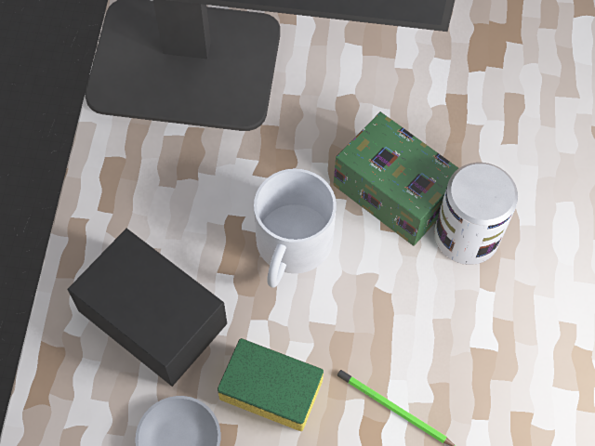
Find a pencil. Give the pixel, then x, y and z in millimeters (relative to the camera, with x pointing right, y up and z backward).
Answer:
[394, 408], at (101, -193, -1071)

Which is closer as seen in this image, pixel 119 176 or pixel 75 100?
pixel 119 176

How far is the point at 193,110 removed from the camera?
122.4 centimetres

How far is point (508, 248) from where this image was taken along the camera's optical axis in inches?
45.68

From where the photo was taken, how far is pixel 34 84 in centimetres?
200.6

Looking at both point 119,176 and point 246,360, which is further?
point 119,176

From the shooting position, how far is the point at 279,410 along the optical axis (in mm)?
1041

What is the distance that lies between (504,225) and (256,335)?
0.289 m

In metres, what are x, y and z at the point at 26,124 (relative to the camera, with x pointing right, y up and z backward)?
(-0.517, 0.187, -1.965)

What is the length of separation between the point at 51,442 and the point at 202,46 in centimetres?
49.1

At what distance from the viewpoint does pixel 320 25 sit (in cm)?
129.2

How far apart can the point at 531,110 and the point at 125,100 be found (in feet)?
1.601

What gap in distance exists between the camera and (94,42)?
2.050 meters

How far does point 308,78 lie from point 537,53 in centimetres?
28.8

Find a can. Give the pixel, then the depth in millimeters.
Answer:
[475, 213], 1056 millimeters

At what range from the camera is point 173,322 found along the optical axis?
41.27 inches

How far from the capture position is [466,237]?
3.569 ft

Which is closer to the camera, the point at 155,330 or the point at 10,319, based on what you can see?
the point at 155,330

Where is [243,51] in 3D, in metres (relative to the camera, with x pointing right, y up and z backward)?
(-0.067, 0.210, -1.262)
